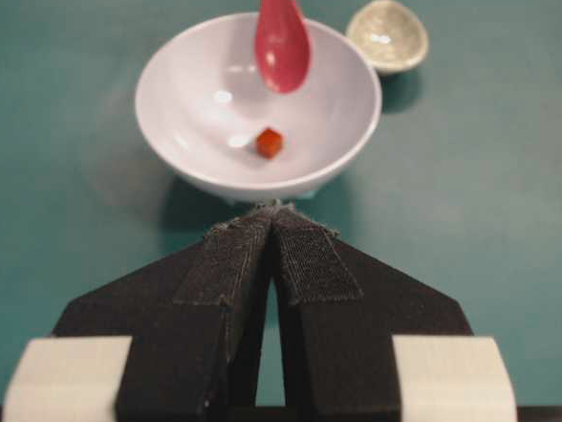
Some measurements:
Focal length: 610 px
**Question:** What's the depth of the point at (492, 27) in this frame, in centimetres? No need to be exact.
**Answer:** 32 cm.

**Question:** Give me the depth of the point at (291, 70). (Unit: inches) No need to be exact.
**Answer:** 10 in.

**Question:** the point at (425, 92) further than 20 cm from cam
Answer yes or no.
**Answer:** Yes.

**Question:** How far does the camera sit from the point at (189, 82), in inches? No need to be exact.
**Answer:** 10 in.

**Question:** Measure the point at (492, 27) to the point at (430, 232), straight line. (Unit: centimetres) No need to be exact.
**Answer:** 14 cm.

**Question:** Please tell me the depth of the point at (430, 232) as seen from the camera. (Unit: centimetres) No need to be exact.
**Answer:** 24 cm.

